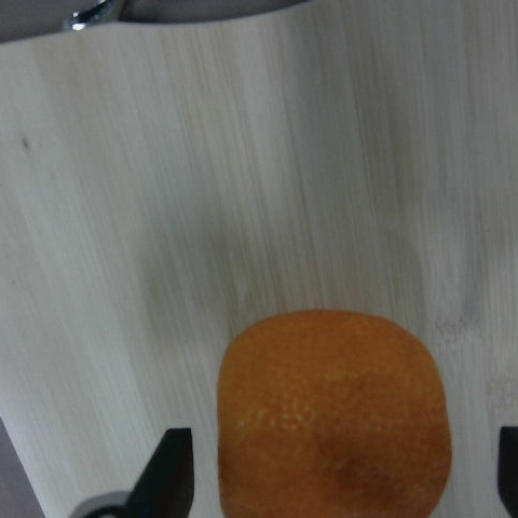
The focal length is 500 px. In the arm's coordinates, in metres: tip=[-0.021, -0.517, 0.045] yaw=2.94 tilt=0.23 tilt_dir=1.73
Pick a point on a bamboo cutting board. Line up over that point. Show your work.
Bamboo cutting board: pixel (401, 161)
Spot straight below the gripper: (330, 392)
Error right in the picture ≈ 0.022 m
Error up in the picture ≈ 0.085 m
Picture right, in the arm's axes = (cos(yaw), sin(yaw)) = (cos(2.94), sin(2.94)) = (-0.980, 0.200)
Picture up, in the arm's axes = (-sin(yaw), cos(yaw)) = (-0.200, -0.980)
Move = error right * picture right + error up * picture up = 0.022 * (-0.980, 0.200) + 0.085 * (-0.200, -0.980) = (-0.039, -0.079) m
Target = tip + move = (-0.021, -0.517) + (-0.039, -0.079) = (-0.060, -0.596) m
Length of the move = sqrt((-0.039)^2 + (-0.079)^2) = 0.088 m
Lined up before the move (within 0.02 m)? 0.088 >= 0.02, so no
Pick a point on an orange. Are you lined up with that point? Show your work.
Orange: pixel (335, 425)
Spot straight below the gripper: (330, 392)
Error right in the picture ≈ -0.006 m
Error up in the picture ≈ 0.026 m (as if seen from straight overhead; perspective puts the point's pixel below the landing spot)
Picture right, in the arm's axes = (cos(yaw), sin(yaw)) = (cos(2.94), sin(2.94)) = (-0.980, 0.200)
Picture up, in the arm's axes = (-sin(yaw), cos(yaw)) = (-0.200, -0.980)
Move = error right * picture right + error up * picture up = -0.006 * (-0.980, 0.200) + 0.026 * (-0.200, -0.980) = (0.001, -0.027) m
Target = tip + move = (-0.021, -0.517) + (0.001, -0.027) = (-0.020, -0.544) m
Length of the move = sqrt(0.001^2 + (-0.027)^2) = 0.027 m
Lined up (within 0.02 m)? 0.027 >= 0.02, so no
